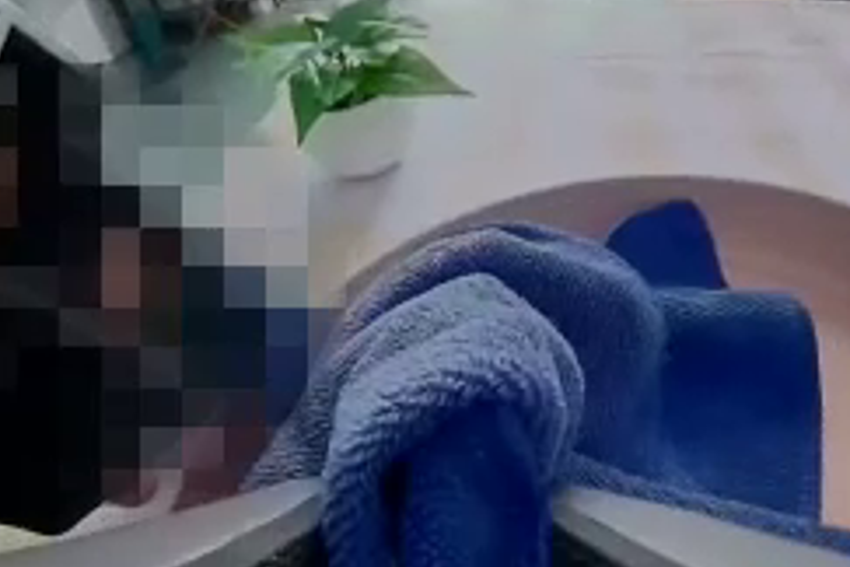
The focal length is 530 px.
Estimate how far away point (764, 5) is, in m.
0.390
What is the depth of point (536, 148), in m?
0.270
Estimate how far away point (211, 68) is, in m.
2.689
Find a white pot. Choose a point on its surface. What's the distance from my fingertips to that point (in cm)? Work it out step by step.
Where the fingertips would meet: at (405, 477), depth ≈ 10.7 cm
White pot: at (358, 141), depth ≈ 24.8 cm
Forward = object depth - fingertip depth = 24.8 - 10.7 = 14.1 cm
Right of the fingertips ≈ -3.1 cm
Down from the fingertips ≈ -9.4 cm
Distance = √(forward² + right² + down²) = √(14.1² + (-3.1)² + (-9.4)²) = 17.2 cm
